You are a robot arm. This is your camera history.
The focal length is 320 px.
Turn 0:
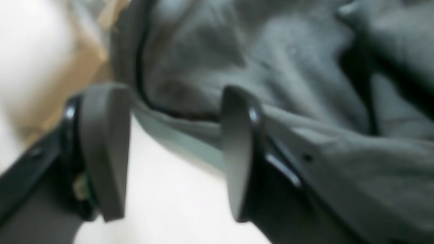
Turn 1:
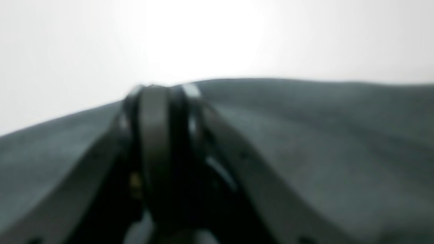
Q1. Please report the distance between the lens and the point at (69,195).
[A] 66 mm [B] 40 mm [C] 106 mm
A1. [A] 66 mm

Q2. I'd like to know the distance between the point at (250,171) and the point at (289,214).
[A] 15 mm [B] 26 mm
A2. [A] 15 mm

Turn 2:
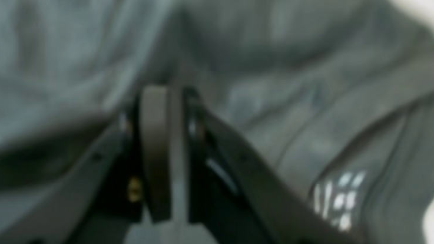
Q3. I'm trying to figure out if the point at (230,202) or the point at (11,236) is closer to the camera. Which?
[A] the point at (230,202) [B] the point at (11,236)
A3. [B] the point at (11,236)

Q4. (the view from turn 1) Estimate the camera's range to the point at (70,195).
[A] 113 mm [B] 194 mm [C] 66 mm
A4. [C] 66 mm

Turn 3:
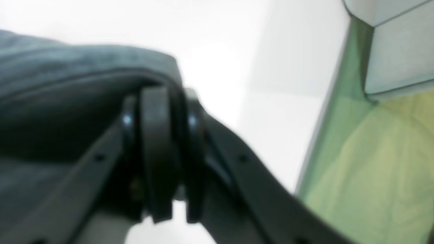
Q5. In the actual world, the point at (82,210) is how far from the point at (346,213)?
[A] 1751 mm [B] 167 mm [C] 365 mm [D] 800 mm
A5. [C] 365 mm

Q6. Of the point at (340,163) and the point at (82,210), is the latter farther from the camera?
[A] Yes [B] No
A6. [B] No

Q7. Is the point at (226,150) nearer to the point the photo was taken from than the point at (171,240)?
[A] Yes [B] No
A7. [A] Yes

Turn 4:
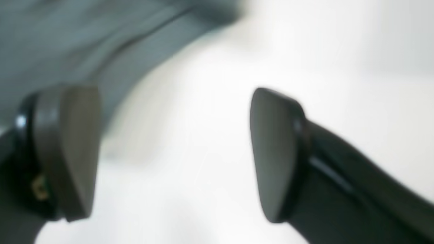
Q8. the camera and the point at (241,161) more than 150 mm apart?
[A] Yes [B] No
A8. [A] Yes

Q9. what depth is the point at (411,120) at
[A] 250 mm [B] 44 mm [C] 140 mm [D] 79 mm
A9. [A] 250 mm

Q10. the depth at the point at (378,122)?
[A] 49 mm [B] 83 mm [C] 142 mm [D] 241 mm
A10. [D] 241 mm

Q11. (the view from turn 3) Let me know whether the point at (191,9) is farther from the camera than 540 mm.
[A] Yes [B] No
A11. [B] No

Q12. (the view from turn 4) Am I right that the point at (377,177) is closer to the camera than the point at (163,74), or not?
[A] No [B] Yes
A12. [B] Yes

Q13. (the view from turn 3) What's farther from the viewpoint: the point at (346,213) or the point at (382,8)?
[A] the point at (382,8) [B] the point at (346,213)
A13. [A] the point at (382,8)

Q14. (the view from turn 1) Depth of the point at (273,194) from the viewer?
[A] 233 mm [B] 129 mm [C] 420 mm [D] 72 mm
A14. [D] 72 mm

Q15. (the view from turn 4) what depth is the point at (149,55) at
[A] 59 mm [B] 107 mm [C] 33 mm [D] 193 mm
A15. [D] 193 mm

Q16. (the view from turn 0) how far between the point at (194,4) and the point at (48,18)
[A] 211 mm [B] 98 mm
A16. [B] 98 mm

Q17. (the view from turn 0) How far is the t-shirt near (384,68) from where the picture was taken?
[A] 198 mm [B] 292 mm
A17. [A] 198 mm

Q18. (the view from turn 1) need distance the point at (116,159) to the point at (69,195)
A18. 17 mm

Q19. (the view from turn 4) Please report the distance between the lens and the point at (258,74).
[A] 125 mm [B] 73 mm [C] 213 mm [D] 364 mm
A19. [C] 213 mm

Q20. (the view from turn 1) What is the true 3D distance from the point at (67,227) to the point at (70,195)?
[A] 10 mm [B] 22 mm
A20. [A] 10 mm

